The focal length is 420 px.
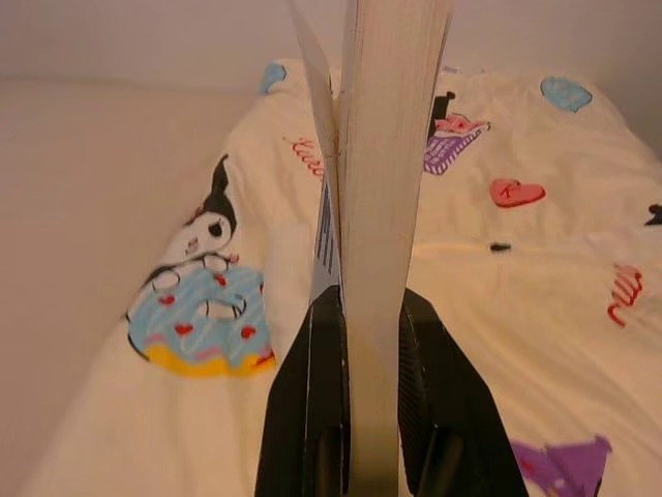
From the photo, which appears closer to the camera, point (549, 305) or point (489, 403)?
point (489, 403)

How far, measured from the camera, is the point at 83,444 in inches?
11.01

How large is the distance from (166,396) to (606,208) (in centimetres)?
54.8

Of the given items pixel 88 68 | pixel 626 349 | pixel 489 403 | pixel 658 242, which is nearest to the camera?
pixel 489 403

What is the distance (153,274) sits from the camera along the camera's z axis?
39.7cm

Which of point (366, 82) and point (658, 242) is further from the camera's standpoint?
point (658, 242)

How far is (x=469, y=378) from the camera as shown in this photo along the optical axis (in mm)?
72

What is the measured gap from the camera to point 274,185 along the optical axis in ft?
1.75

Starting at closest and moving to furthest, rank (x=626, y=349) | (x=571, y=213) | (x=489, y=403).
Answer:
(x=489, y=403) < (x=626, y=349) < (x=571, y=213)

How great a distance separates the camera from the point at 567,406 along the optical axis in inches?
11.87

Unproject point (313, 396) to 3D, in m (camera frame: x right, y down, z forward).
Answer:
(-0.002, 0.024, 0.067)

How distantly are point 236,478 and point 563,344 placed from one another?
0.27 meters

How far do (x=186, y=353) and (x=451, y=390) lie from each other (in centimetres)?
30.9

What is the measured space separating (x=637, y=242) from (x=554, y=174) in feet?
0.69

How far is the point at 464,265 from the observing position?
364 mm

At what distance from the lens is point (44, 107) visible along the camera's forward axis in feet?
2.57

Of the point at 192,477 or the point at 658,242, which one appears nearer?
the point at 192,477

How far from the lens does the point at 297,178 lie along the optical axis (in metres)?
0.56

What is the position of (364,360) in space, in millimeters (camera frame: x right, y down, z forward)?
(7, 21, 78)

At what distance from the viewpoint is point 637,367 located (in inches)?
12.96

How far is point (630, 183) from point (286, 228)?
47.8 centimetres

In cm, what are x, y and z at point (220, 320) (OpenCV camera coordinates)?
(-9.4, 6.6, 36.9)

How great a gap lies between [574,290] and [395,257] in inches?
13.83
